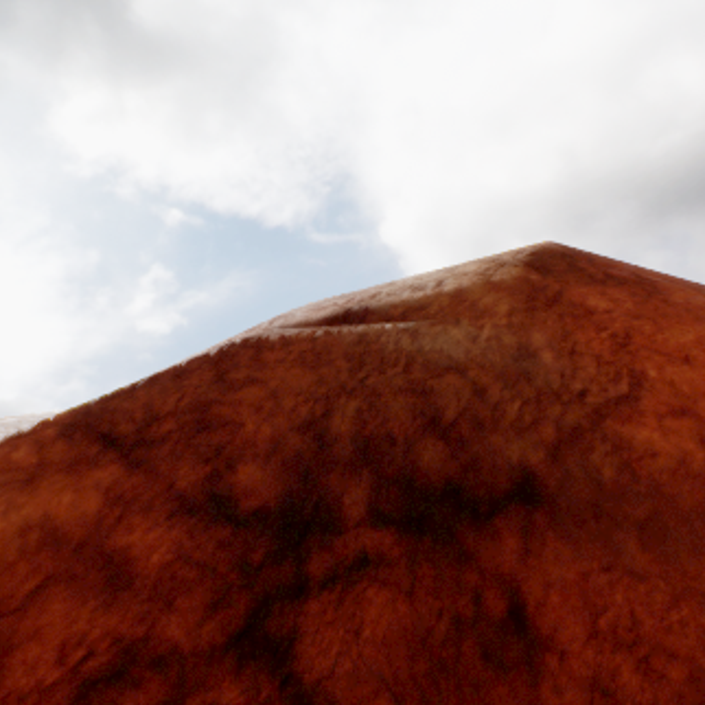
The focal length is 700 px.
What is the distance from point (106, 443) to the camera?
10.7 feet

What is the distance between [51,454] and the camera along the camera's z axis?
3282 mm

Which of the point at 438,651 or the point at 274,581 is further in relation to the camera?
the point at 274,581

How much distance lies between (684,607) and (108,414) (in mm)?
2505

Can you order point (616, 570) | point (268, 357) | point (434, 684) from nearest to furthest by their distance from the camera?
point (434, 684) → point (616, 570) → point (268, 357)

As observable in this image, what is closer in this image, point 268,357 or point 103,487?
point 103,487

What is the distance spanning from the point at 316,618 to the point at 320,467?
63 centimetres

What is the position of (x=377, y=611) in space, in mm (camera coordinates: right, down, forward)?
(82, 848, 2354)

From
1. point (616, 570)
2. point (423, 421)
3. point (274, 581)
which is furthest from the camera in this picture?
point (423, 421)

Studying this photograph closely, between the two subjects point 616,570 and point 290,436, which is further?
point 290,436

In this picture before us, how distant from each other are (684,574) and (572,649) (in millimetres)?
438

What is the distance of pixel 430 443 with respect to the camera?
9.07ft

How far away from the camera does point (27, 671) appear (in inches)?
103

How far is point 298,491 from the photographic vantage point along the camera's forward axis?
114 inches

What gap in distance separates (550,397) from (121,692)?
192 cm

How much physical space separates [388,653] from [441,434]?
85 cm

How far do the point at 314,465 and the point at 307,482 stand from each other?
0.08 meters

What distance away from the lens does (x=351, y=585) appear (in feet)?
8.15

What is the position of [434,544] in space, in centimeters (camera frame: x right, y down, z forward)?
(28, 65, 245)

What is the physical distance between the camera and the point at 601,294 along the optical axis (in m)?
3.02

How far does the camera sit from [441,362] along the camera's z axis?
2.98 m

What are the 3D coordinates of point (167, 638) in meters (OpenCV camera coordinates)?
(-0.70, 1.07, 2.69)

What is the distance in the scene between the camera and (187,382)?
341 centimetres
